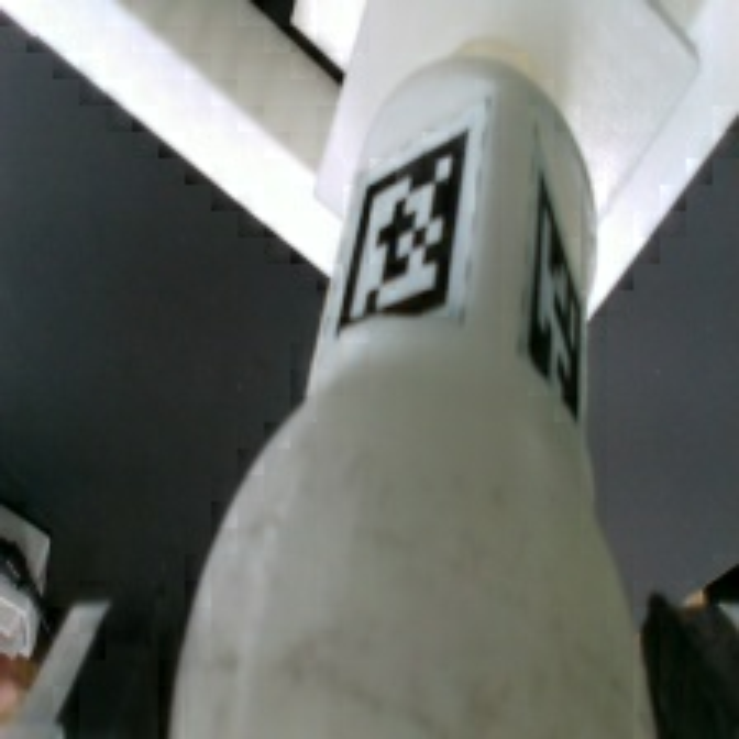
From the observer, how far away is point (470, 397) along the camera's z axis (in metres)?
0.064

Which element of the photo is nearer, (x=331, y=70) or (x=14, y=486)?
(x=331, y=70)

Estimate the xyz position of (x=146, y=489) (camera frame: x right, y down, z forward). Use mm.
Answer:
(-139, 43, 318)

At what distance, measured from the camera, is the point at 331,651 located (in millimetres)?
48

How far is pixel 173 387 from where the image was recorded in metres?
0.269

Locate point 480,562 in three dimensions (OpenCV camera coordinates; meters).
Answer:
(0.010, 0.011, 0.052)

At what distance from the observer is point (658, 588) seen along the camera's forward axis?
279 mm

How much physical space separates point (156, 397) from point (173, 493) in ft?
0.172

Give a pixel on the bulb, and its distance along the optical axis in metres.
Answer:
(414, 463), 0.057 metres

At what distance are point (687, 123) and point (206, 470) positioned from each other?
0.825 feet

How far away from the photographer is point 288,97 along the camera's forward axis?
0.158m

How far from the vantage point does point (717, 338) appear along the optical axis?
20.1 cm

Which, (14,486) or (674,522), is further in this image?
(14,486)

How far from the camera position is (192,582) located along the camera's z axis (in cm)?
36.3

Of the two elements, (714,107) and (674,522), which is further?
(674,522)

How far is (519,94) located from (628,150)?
30mm

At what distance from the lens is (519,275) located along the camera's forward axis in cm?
7.7
